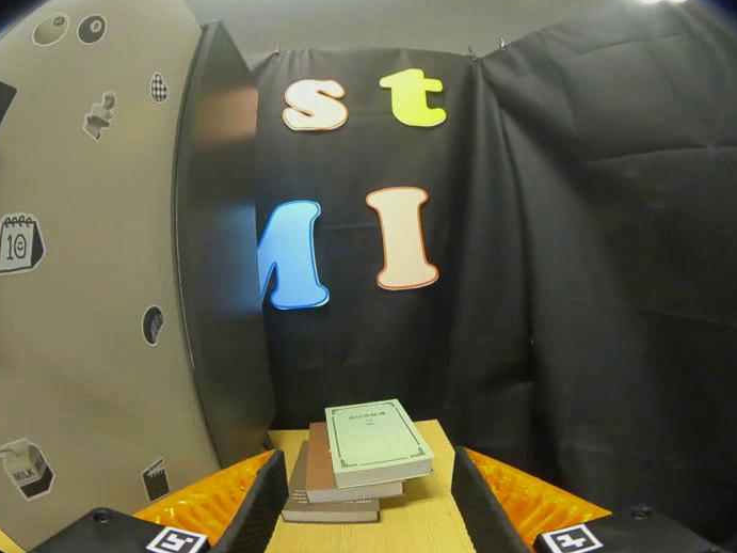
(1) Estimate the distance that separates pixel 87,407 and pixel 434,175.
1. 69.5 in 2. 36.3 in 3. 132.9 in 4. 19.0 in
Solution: 2
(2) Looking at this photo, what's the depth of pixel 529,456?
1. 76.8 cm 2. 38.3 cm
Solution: 1
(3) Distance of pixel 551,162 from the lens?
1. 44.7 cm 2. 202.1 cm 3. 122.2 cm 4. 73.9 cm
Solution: 4
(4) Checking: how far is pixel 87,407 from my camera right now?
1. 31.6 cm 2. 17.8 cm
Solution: 2
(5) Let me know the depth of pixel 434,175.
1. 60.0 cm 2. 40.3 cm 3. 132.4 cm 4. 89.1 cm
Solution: 4
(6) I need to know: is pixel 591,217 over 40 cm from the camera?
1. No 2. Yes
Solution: 2
